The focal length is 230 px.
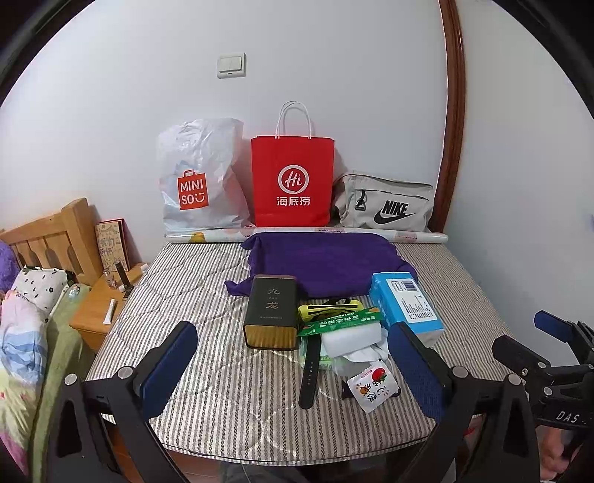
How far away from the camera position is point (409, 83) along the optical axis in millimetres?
546

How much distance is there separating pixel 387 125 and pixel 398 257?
475mm

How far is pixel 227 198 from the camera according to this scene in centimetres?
57.1

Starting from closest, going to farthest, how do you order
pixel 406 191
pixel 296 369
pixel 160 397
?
pixel 160 397 < pixel 296 369 < pixel 406 191

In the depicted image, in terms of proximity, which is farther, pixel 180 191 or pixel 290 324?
pixel 180 191

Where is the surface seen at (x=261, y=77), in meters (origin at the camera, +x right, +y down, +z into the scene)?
(-0.097, -0.547, 0.529)

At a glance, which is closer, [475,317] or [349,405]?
[349,405]

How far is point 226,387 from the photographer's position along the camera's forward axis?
0.930 ft

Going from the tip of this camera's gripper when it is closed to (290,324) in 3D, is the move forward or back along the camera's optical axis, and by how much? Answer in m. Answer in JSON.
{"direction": "forward", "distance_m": 0.185}

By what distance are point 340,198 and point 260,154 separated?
27.9 centimetres

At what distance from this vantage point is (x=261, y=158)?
1.873 feet

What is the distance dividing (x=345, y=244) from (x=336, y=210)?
167mm

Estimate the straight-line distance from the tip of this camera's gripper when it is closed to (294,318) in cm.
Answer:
20.2

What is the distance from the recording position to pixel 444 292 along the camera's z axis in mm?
468

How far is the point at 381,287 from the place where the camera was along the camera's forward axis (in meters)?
0.397

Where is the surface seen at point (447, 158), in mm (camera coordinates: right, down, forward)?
(595, -387, 673)

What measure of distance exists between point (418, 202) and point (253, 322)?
2.056 ft

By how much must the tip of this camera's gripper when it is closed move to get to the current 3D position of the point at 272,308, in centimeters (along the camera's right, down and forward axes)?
(-3.2, 4.2, 20.9)

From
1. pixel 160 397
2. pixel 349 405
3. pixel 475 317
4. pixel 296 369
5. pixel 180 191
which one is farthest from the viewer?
pixel 180 191

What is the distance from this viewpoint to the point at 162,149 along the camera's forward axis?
510mm

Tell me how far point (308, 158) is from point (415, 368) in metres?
0.594

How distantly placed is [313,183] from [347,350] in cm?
47.1

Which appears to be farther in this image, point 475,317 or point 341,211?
point 341,211

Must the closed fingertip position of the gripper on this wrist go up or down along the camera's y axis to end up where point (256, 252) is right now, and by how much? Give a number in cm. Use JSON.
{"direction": "up", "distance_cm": 4.7}

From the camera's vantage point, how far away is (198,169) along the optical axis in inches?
20.51

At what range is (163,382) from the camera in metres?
0.068

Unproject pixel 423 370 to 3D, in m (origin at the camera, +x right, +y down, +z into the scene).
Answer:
(0.051, 0.044, 0.071)
